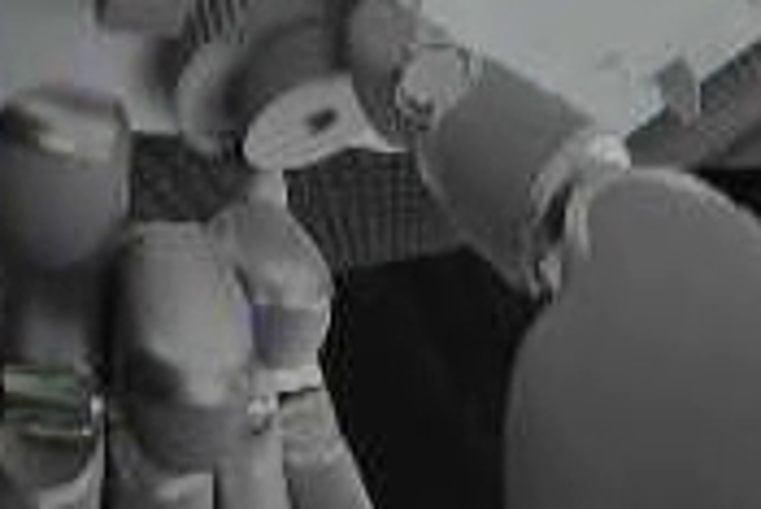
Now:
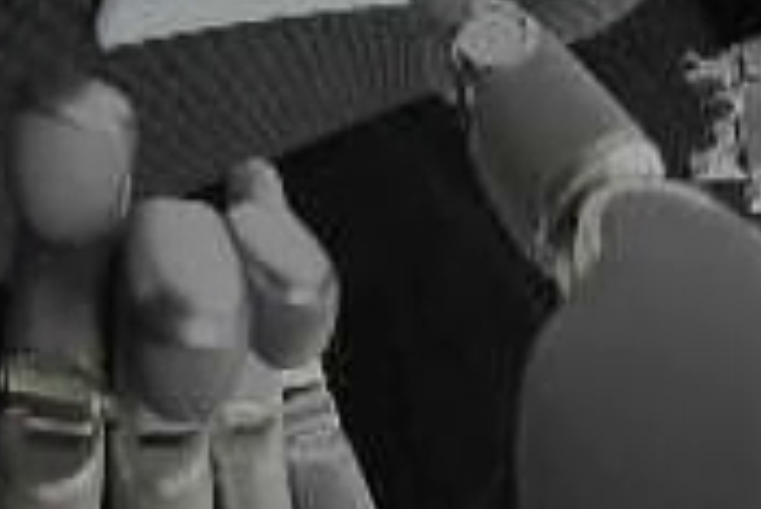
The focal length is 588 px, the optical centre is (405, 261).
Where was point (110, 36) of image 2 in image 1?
out of view
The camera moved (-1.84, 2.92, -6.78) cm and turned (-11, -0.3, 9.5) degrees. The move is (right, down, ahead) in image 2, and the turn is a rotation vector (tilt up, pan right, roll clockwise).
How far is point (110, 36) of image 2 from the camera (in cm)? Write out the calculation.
Match in image 1: out of view, so can't triangulate
Depth ≈ 14.5 cm
